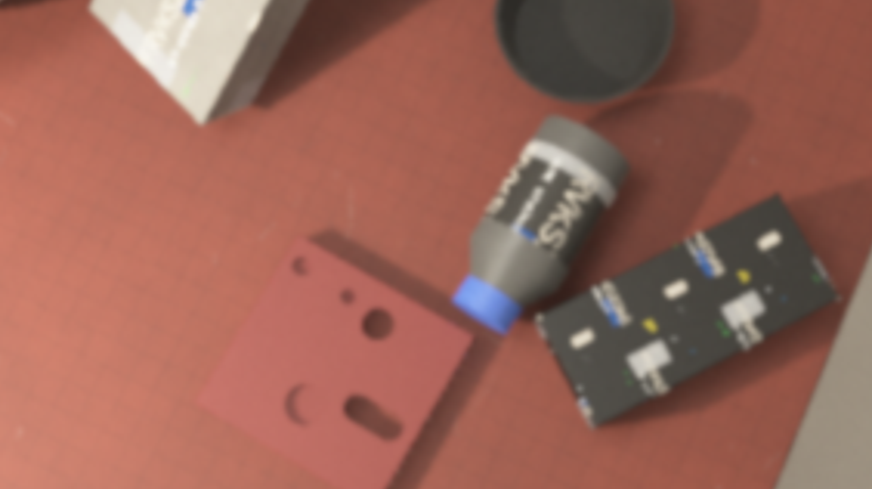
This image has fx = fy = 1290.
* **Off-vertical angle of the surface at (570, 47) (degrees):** 90
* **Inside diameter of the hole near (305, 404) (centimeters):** 2
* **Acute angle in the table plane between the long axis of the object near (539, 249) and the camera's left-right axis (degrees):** 58
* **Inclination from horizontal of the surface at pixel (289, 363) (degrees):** 0
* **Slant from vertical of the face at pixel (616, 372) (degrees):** 90
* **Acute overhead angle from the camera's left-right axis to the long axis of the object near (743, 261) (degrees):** 27
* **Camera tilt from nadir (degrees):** 11
